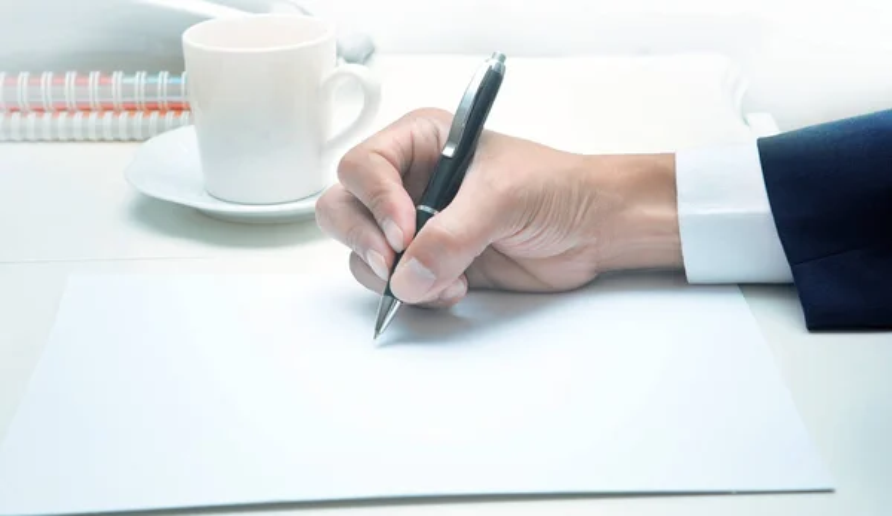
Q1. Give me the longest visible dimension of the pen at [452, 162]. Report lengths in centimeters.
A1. close to 13.8 centimeters

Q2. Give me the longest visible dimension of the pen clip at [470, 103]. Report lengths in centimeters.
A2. close to 5.2 centimeters

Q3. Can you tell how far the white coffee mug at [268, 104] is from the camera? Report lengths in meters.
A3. The camera is 0.746 meters from the white coffee mug at [268, 104].

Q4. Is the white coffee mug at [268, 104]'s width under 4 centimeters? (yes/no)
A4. no

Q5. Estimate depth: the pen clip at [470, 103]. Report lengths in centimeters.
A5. 69.3 centimeters, roughly.

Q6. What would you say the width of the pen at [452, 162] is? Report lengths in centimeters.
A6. That'd be about 1.3 centimeters.

